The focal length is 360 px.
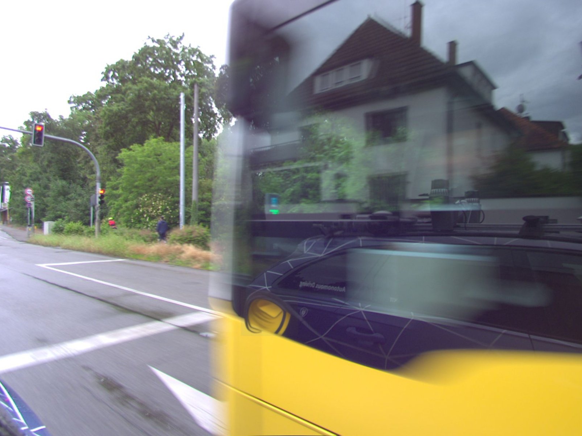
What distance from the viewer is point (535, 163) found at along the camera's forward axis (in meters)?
1.11

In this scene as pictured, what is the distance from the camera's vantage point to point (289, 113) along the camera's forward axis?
1357 millimetres

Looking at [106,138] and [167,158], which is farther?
[106,138]

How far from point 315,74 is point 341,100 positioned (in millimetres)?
151

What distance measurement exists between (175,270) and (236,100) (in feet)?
36.6

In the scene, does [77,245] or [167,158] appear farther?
[167,158]

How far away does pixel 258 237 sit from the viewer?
19.8 m

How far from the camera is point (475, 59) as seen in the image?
3.57 ft

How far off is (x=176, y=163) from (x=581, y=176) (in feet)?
93.9

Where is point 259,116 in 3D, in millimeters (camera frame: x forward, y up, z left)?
(1511, 413, 131)

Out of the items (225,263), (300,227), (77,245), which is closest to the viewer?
(225,263)

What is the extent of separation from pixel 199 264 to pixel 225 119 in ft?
36.1

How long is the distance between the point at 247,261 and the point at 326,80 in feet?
32.8

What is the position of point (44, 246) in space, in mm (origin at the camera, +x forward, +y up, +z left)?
(22916, -1712, 15377)

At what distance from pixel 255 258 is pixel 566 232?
8374 mm

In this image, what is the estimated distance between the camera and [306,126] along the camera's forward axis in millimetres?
1324

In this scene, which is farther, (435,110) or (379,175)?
(379,175)

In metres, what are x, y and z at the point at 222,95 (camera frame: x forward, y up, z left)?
(1.41, 0.46, 0.26)

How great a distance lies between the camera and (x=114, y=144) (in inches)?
1457

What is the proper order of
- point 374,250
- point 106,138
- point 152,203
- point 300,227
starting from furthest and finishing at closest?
point 106,138
point 152,203
point 300,227
point 374,250

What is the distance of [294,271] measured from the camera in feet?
30.8

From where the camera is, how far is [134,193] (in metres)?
31.3

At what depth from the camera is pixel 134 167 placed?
26.5 metres
